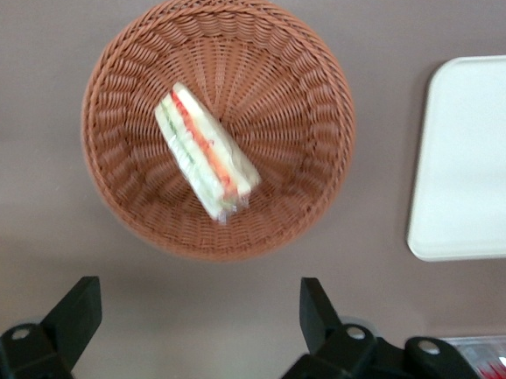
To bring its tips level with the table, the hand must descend 275 millimetres.
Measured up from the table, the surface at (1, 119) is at 0 millimetres.
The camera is 414 millimetres above the table.
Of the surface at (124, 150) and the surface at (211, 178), the surface at (124, 150) is lower.
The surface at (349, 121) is 60 millimetres above the table.
